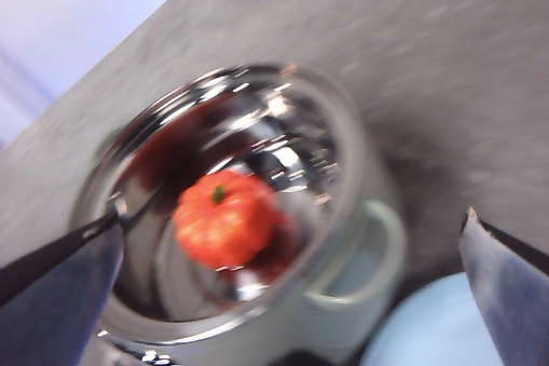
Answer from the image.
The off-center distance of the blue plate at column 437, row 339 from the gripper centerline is 0.6 in right.
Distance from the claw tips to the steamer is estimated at 11.4 in.
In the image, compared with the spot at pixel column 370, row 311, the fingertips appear higher.
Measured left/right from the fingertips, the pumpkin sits 1.9 in left.
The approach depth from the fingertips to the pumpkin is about 7.8 in.
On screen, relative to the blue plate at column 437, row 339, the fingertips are higher.
